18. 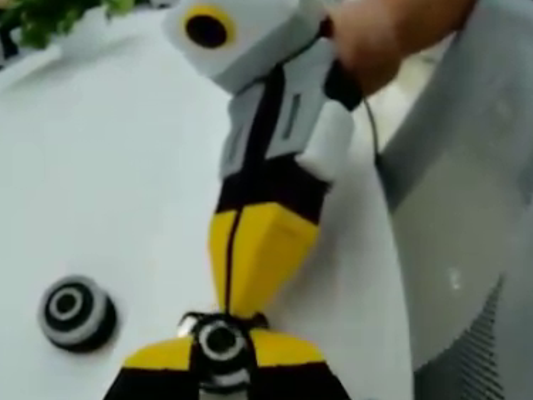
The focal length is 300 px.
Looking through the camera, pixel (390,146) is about 0.25 m away.
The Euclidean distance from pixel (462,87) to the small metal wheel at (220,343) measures 0.24 m.
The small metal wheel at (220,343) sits 0.12 m from the camera.
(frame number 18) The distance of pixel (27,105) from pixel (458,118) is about 0.61 m.
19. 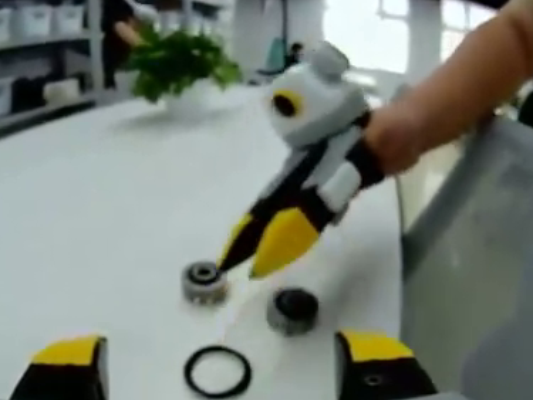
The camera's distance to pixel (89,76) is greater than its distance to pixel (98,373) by 2.35 m.
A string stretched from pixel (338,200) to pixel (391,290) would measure 0.14 m.
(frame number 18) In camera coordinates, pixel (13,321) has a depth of 0.13 m.
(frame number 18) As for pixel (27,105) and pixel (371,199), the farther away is pixel (27,105).
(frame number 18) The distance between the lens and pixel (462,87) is 0.19 m.
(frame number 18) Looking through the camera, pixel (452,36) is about 0.19 m away.
